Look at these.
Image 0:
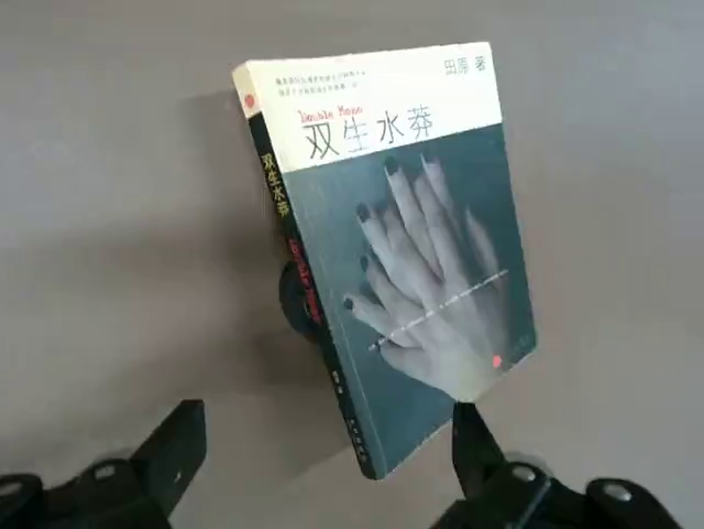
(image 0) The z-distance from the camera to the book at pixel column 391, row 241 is 9.1 inches.
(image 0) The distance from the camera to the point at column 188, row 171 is 8.1 inches.
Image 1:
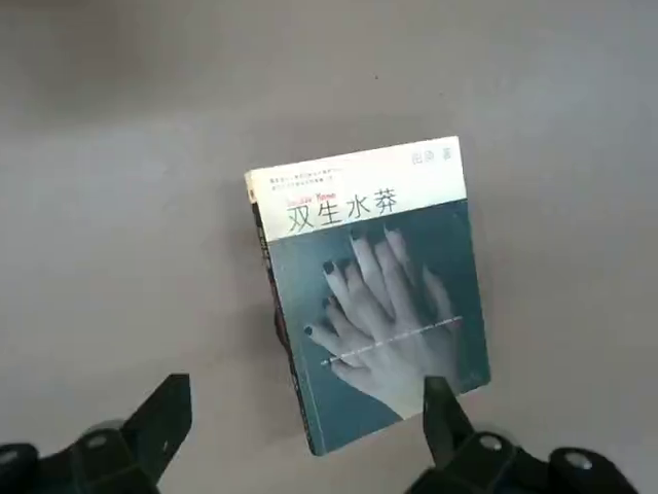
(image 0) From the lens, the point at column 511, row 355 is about 11.4 inches away.
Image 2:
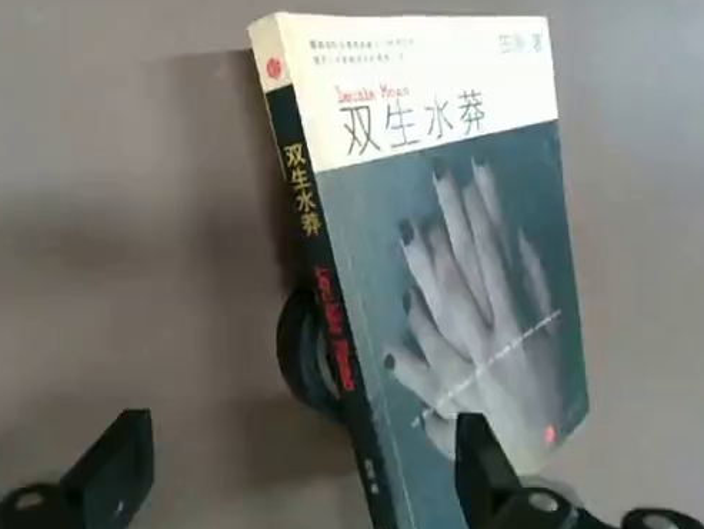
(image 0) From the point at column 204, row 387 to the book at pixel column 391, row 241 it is 4.9 inches.
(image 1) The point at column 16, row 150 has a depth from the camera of 10.7 inches.
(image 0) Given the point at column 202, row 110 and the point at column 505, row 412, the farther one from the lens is the point at column 505, row 412.
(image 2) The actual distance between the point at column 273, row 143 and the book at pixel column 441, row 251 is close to 3.0 inches.
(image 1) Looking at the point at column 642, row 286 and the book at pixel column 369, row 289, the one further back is the point at column 642, row 286.
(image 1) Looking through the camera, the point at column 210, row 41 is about 11.2 inches away.
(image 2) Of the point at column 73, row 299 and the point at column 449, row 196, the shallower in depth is the point at column 73, row 299.
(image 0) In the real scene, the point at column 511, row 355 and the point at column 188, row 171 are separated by 9.1 inches, point to point.
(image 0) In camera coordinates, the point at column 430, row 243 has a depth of 9.8 inches.
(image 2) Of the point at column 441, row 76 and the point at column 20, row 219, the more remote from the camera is the point at column 441, row 76.
